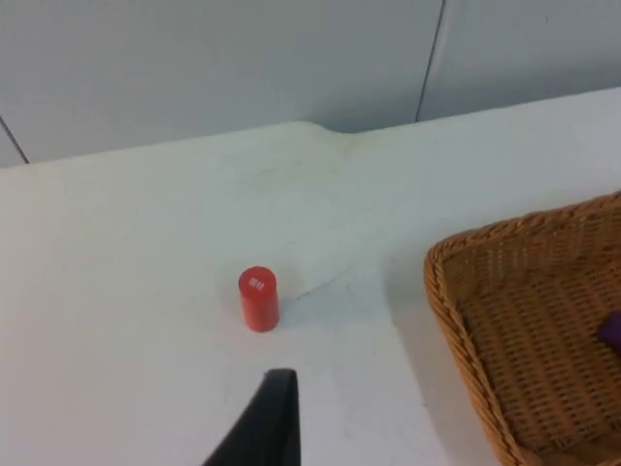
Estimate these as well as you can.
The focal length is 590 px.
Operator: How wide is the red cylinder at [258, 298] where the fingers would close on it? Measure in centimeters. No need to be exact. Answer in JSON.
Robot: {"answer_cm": 3}
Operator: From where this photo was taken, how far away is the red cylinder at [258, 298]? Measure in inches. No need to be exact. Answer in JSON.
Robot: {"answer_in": 18}
